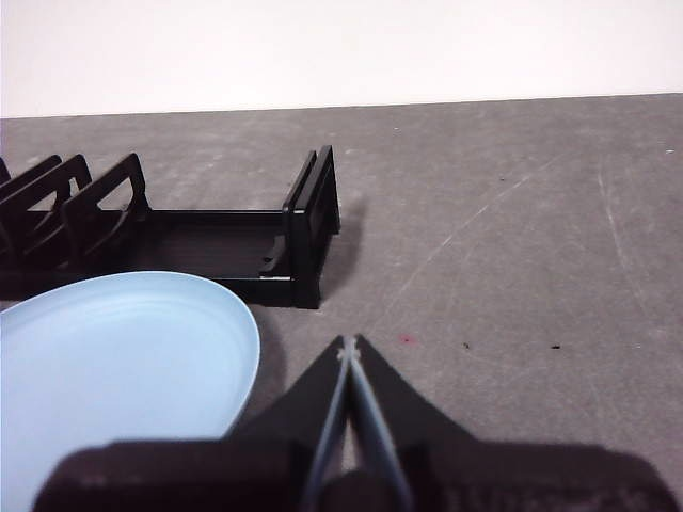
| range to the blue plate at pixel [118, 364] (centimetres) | 31.0 |
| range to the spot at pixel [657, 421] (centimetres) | 24.7 |
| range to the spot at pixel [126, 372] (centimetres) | 30.3 |
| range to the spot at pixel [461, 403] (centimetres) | 26.5 |
